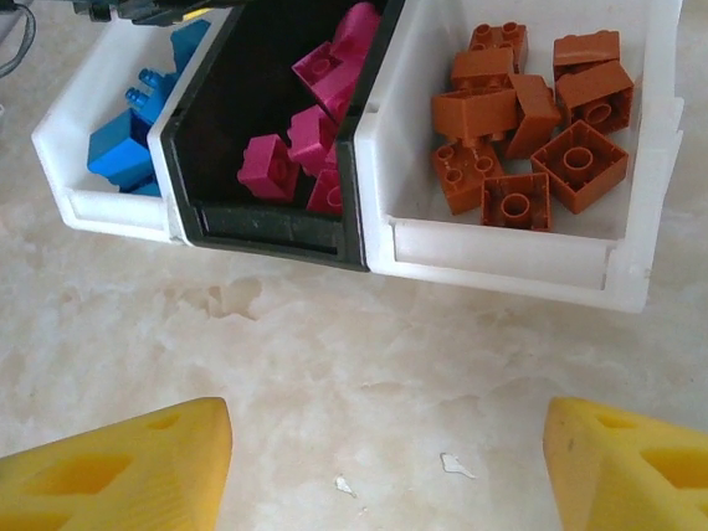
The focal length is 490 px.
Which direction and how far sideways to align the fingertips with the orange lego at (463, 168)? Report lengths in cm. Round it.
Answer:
Right by 4 cm.
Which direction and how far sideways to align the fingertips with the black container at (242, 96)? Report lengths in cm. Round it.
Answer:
Left by 9 cm.
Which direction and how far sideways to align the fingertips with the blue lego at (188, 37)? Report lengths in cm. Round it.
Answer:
Left by 14 cm.
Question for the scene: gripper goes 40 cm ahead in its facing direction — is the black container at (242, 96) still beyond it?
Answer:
No.
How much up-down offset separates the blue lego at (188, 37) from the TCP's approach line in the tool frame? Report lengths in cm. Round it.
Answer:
Up by 5 cm.
